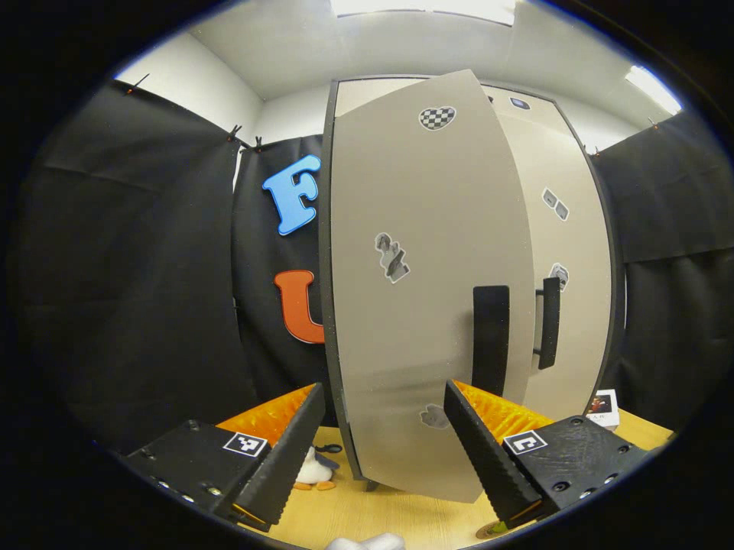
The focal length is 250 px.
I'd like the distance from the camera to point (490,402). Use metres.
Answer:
0.102 metres
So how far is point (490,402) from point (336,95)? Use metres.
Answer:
0.543 metres
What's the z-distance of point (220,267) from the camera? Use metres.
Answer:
0.784 metres
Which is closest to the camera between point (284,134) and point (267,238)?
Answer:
point (267,238)
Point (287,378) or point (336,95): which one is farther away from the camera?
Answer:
point (287,378)
